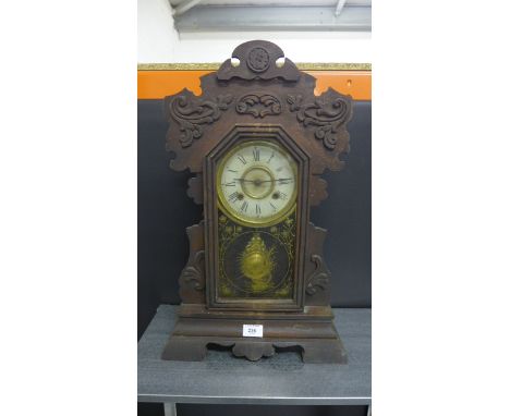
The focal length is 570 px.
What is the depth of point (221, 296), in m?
1.04
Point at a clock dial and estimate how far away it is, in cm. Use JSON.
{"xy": [257, 183], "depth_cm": 102.4}
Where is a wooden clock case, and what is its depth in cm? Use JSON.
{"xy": [315, 151], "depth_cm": 100.8}
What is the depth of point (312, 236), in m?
1.03
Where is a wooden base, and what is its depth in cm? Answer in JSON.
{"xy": [255, 347], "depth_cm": 101.5}
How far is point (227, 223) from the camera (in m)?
1.03
